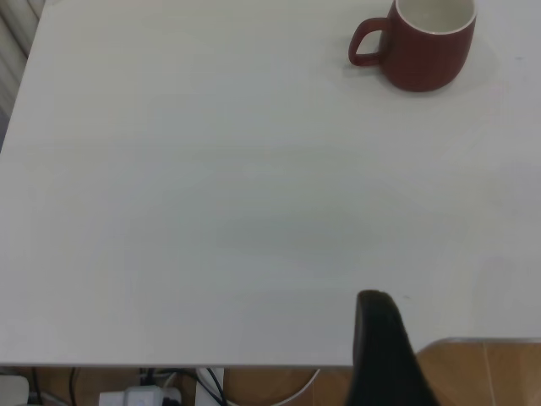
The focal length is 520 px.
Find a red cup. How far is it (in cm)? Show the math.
Pixel: (427, 34)
Edges: (350, 45), (469, 45)
Apparent span = 469 - 350 = 119 px
Physical span: about 12.0 cm
Distance = focal length * physical span / apparent span = 520 * 12.0 / 119 = 52.4 cm
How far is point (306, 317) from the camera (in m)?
0.476
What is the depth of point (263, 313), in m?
0.479
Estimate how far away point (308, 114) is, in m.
0.570
